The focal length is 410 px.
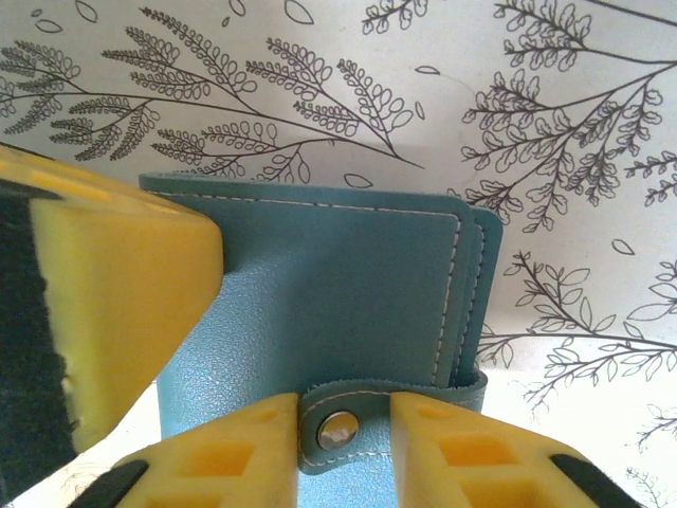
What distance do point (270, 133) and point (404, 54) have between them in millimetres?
34

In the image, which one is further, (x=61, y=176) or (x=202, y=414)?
(x=202, y=414)

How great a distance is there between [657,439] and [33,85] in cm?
17.8

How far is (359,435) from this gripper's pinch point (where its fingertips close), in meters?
0.006

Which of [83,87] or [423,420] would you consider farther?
[83,87]

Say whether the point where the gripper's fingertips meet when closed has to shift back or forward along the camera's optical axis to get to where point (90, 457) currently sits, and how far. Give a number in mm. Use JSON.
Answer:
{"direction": "forward", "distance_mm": 41}

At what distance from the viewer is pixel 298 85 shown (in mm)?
90

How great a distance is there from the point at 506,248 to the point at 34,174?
9.0cm

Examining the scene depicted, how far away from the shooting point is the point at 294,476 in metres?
0.083

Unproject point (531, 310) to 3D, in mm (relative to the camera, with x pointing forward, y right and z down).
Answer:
(99, 46, 14)

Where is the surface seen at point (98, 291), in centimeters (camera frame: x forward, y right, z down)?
(5.2, -3.1, 0.5)

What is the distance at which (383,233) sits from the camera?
0.081 metres

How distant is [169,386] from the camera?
0.320 ft

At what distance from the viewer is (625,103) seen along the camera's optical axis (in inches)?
3.25

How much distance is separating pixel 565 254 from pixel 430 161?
38 millimetres

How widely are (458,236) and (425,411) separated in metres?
0.034

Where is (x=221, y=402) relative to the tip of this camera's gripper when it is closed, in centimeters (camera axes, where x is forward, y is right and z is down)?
(0.3, -2.9, -0.1)

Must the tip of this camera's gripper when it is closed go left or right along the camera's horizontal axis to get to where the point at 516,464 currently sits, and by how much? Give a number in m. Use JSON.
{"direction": "right", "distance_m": 0.025}

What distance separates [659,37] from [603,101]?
14 mm

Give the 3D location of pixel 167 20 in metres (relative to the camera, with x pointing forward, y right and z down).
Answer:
(0.089, -0.038, -0.051)

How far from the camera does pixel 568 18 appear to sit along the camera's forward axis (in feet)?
0.260

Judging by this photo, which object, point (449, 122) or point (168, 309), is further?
point (449, 122)

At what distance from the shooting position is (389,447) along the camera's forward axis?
96 mm

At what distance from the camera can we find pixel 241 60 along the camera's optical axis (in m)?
0.089

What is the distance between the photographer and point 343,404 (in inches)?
3.43
